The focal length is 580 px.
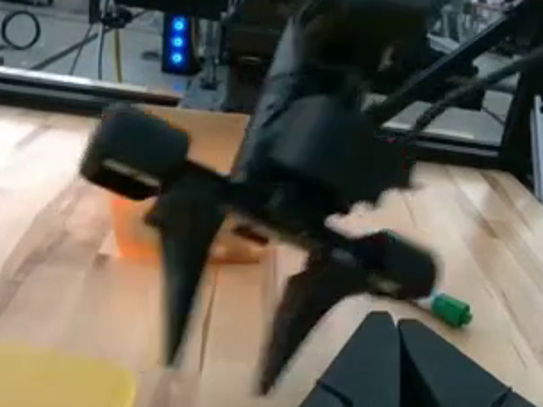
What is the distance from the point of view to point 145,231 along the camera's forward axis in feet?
1.42

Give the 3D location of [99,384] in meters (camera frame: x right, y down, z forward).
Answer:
(-0.071, 0.076, 0.247)

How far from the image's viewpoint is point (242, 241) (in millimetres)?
444

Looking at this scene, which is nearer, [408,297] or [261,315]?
[408,297]

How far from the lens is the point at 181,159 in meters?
0.27

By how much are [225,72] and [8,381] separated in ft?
1.80

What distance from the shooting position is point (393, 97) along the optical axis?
0.73 meters

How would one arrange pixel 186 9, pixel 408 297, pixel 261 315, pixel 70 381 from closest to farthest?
pixel 70 381
pixel 408 297
pixel 261 315
pixel 186 9

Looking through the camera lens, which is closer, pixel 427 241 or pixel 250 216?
pixel 250 216

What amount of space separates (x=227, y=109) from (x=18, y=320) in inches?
16.74

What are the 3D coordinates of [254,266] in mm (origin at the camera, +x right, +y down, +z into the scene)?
(-11, 49, 446)

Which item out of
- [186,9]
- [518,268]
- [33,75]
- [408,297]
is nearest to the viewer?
[408,297]

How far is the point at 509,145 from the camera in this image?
0.74m

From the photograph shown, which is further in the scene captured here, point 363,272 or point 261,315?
point 261,315

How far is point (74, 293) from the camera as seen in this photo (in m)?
0.39

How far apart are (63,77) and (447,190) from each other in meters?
0.51

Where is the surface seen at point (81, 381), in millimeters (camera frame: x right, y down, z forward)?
(-78, 74, 248)

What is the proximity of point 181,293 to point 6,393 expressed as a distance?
0.267ft

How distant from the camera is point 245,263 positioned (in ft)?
1.48

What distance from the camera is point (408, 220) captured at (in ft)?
1.84

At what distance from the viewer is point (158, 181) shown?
0.27 metres

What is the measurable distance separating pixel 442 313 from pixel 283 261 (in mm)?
130

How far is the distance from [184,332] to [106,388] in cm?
4.4
